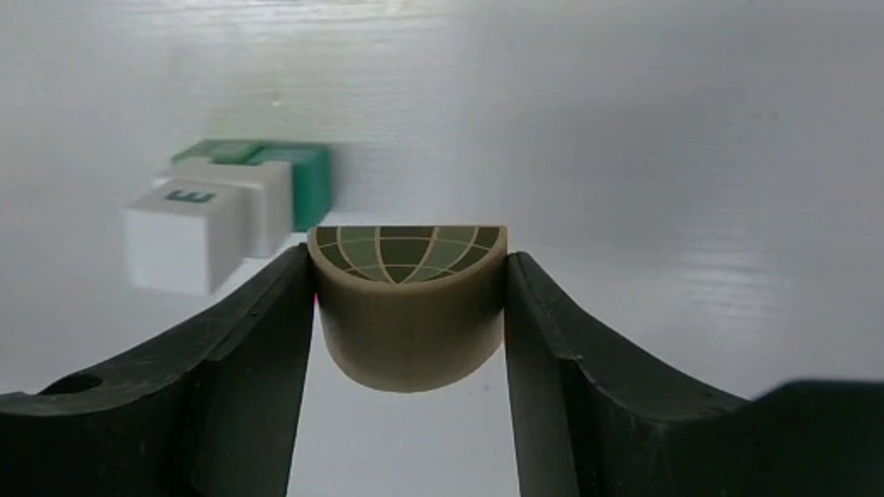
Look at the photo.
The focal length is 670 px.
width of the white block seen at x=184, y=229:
3.8cm
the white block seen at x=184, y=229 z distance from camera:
21.5cm
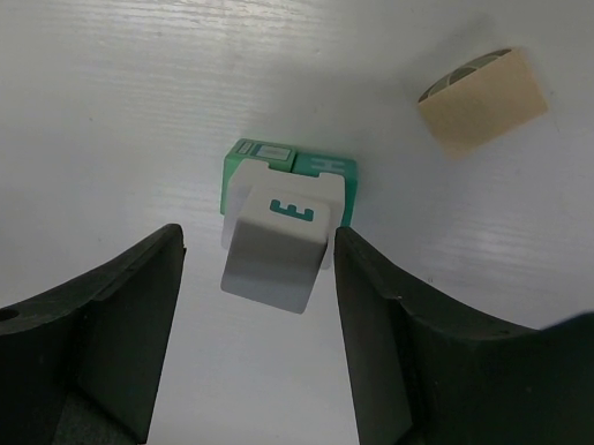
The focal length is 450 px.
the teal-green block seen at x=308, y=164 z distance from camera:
20.8cm
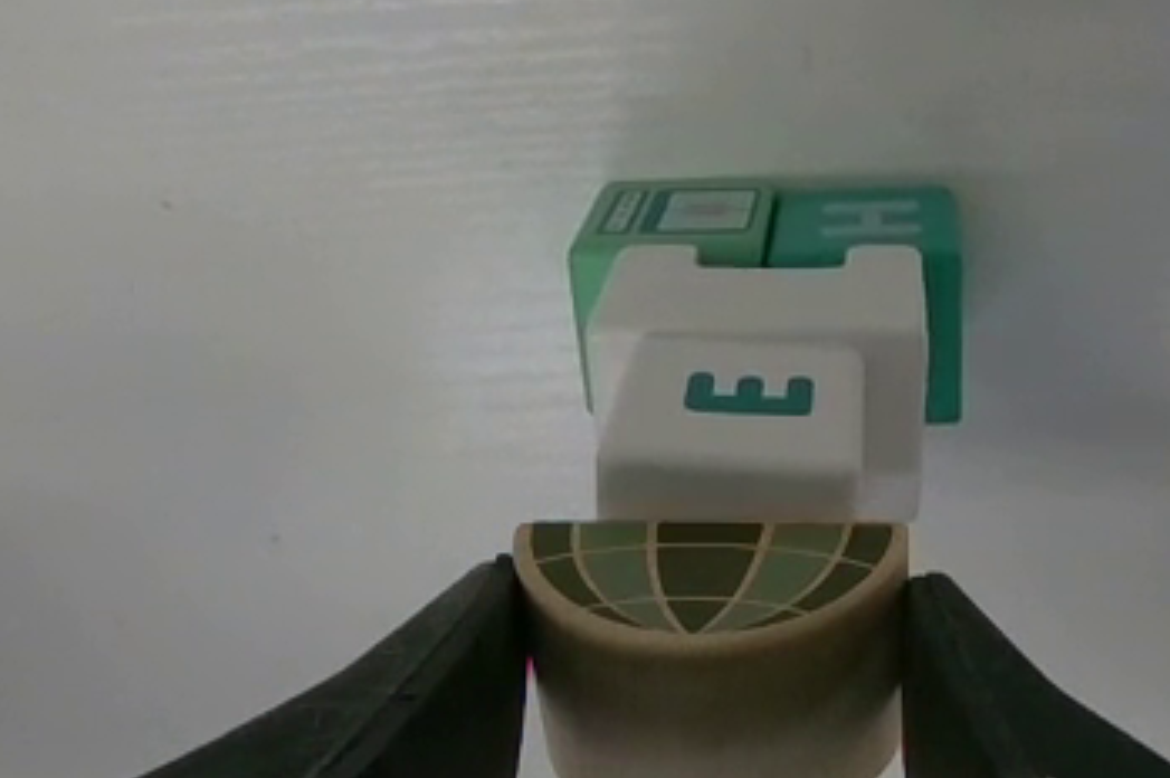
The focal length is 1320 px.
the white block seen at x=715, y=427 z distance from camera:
15.2cm
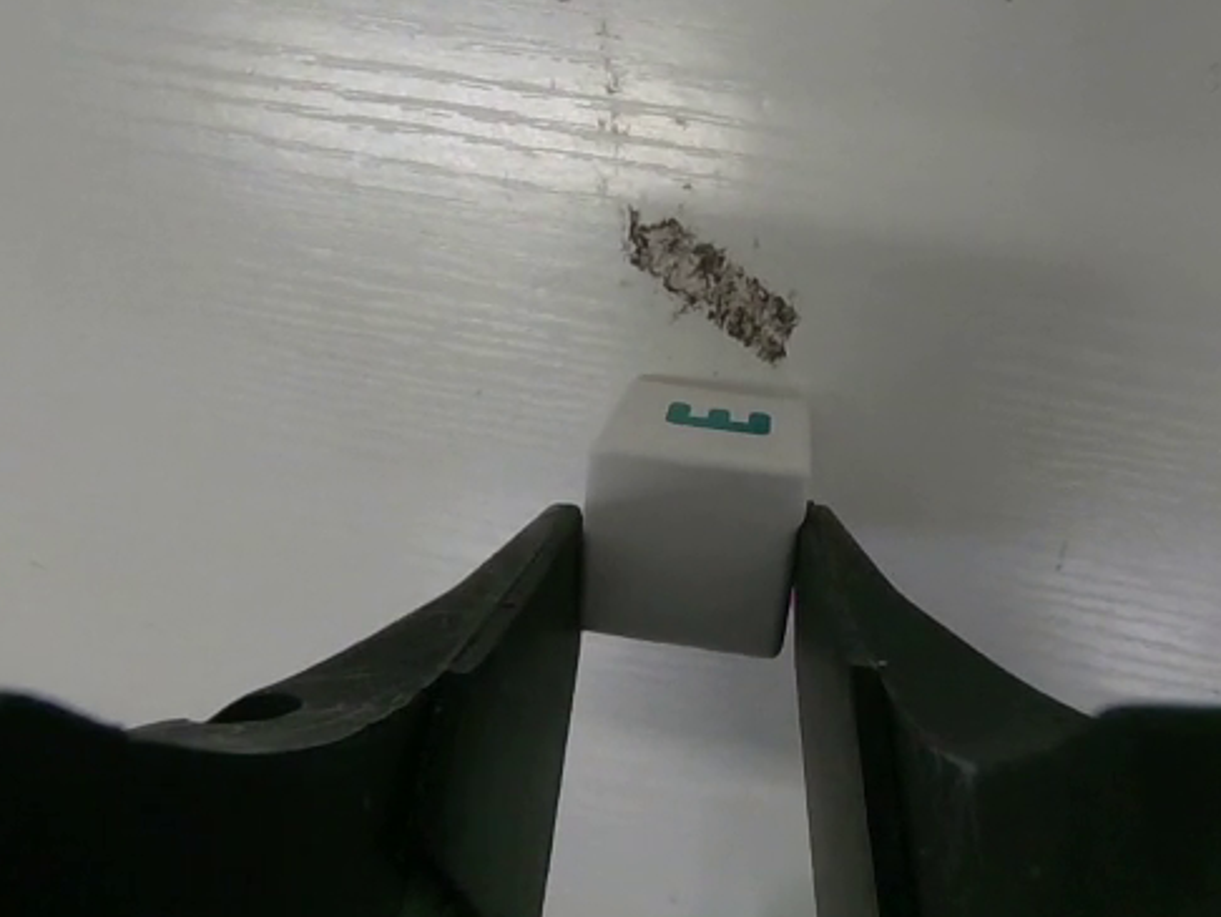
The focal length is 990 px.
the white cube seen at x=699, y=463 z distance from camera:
13.1cm
